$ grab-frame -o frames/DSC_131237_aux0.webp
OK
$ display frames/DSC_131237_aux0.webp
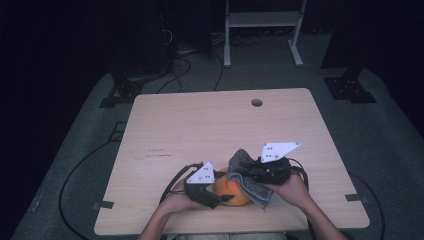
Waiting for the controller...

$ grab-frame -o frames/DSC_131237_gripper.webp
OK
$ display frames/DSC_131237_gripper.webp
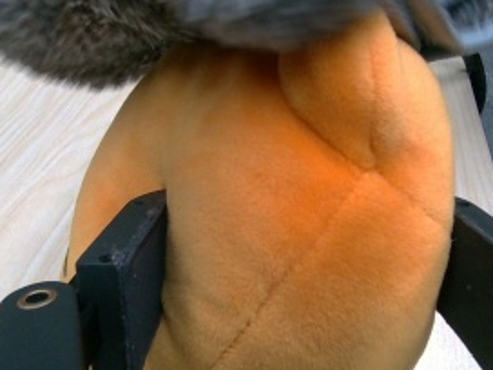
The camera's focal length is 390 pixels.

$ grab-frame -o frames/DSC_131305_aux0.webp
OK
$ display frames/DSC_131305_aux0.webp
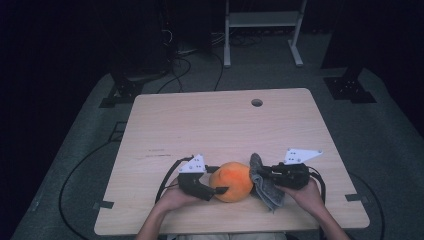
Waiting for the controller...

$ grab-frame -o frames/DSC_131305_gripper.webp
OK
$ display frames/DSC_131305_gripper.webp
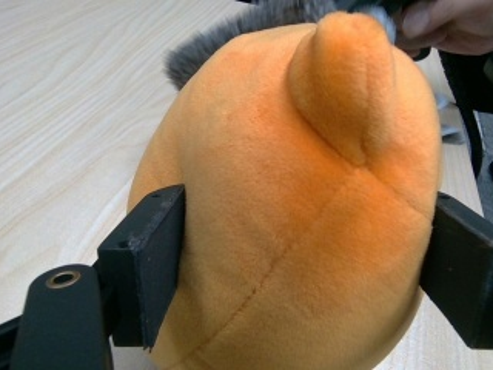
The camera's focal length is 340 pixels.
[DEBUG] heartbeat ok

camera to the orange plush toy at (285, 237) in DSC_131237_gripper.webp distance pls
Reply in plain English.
Depth: 7.2 cm.

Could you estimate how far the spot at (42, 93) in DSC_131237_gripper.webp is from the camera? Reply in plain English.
29.3 cm, roughly.

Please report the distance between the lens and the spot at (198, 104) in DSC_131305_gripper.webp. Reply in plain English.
8.8 cm.

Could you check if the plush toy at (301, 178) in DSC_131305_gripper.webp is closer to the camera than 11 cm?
yes

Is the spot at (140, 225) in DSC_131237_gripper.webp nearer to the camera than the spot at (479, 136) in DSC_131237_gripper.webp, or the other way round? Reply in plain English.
Looks like the spot at (140, 225) in DSC_131237_gripper.webp.

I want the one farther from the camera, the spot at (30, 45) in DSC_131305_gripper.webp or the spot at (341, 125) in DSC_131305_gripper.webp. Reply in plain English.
That would be the spot at (30, 45) in DSC_131305_gripper.webp.

